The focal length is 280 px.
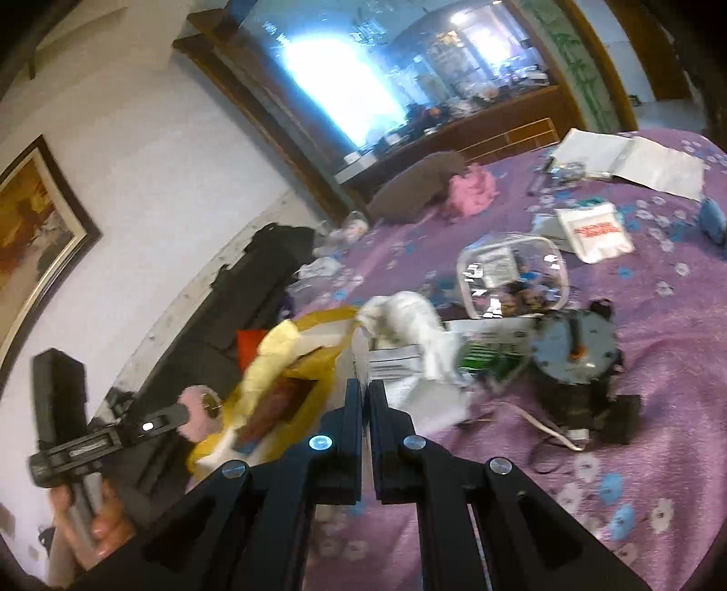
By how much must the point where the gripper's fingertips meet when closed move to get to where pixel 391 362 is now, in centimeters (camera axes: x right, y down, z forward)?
(2.7, 0.6, 11.1)

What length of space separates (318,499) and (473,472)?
0.046 meters

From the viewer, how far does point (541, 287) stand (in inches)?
8.03

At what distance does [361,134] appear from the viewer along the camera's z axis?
144.3 centimetres

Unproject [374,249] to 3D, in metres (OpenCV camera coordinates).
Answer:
(0.031, -0.130, 0.552)

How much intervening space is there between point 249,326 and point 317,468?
128.6 centimetres

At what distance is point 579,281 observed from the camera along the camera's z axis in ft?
0.684

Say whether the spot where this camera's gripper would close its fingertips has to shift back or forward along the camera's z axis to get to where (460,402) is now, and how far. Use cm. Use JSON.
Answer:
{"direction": "forward", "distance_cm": 6.9}

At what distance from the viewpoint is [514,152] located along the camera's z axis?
837mm

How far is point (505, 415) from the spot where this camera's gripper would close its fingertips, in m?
0.123

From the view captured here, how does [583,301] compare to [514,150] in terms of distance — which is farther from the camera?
[514,150]

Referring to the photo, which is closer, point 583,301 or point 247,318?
point 583,301

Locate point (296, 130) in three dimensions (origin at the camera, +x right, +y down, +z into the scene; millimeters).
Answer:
(-351, -1034, 1303)

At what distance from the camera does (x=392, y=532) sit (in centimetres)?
15.9

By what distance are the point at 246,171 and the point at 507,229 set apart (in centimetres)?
173.7

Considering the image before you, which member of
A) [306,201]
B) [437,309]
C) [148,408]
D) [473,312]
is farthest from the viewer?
[306,201]

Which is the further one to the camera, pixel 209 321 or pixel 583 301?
pixel 209 321

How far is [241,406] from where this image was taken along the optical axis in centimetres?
34.7

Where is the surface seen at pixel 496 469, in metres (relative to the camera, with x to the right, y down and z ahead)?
(0.039, 0.044, 0.063)

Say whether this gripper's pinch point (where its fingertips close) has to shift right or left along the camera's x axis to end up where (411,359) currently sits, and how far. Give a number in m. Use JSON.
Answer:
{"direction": "right", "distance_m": 0.042}

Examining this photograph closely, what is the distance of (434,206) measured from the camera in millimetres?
545

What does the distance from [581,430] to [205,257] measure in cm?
164.4

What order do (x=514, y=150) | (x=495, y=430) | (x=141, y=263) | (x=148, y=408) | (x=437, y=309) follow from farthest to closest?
(x=141, y=263), (x=148, y=408), (x=514, y=150), (x=437, y=309), (x=495, y=430)

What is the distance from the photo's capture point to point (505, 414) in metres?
0.176

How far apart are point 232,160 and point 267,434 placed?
5.941 feet

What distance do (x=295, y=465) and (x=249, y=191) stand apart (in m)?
1.842

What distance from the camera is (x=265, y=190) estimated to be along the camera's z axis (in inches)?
64.46
